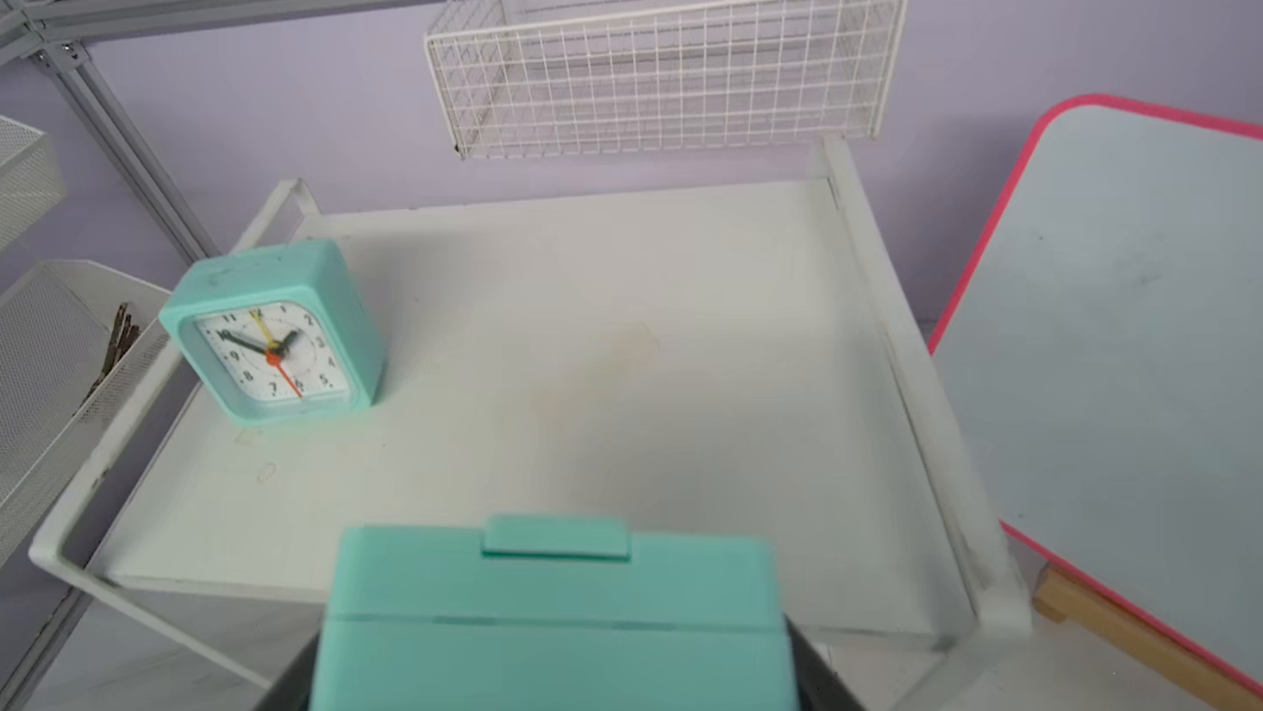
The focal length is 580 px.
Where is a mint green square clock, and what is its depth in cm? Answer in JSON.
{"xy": [555, 670], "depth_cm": 6.6}
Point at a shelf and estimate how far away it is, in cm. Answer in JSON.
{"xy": [623, 364], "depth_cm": 23.1}
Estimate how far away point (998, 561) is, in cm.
14.1
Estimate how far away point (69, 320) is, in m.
0.601
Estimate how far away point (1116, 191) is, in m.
0.335
